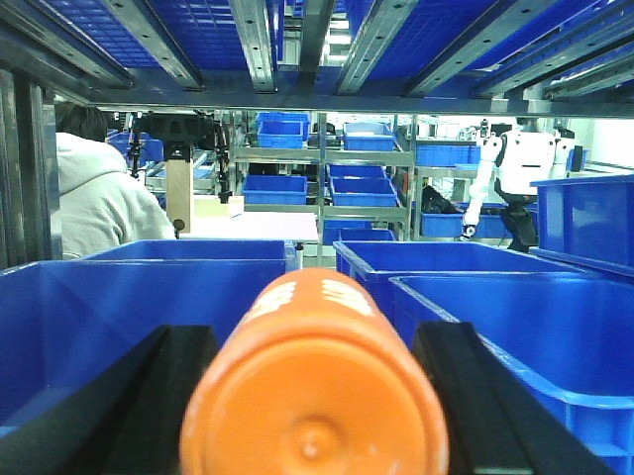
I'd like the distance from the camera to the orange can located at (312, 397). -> From where the picture was taken, the orange can located at (312, 397) is about 82 mm away.
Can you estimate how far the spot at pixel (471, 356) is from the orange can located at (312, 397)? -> distance from the orange can located at (312, 397) to the spot at pixel (471, 356) is roughly 36 mm
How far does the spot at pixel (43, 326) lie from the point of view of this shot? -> The image puts the spot at pixel (43, 326) at a depth of 621 mm.
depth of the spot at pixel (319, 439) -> From the viewpoint of this photo, the spot at pixel (319, 439) is 80 mm away.
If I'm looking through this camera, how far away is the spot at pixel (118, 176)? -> The camera sees the spot at pixel (118, 176) at a depth of 1442 mm.
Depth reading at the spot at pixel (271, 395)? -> The spot at pixel (271, 395) lies at roughly 81 mm from the camera.
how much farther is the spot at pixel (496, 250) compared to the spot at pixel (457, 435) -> Depth-wise, the spot at pixel (496, 250) exceeds the spot at pixel (457, 435) by 932 mm.
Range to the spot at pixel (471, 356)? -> The spot at pixel (471, 356) has a depth from the camera of 99 mm.
